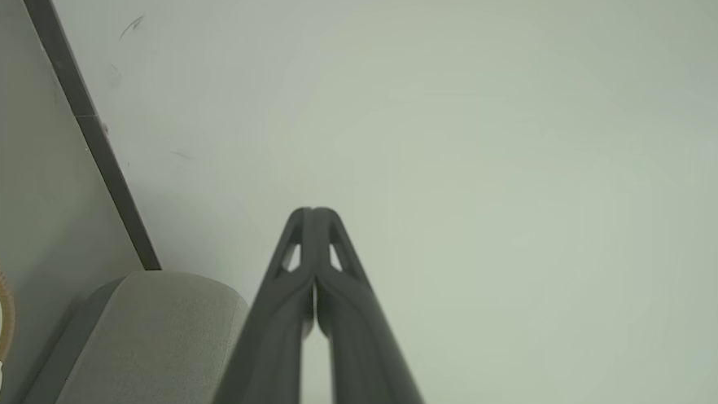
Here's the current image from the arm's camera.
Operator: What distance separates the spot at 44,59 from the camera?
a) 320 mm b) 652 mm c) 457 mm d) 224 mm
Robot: b) 652 mm
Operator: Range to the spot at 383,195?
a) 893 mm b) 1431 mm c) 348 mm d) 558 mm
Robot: a) 893 mm
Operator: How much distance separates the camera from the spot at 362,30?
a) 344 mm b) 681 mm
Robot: b) 681 mm
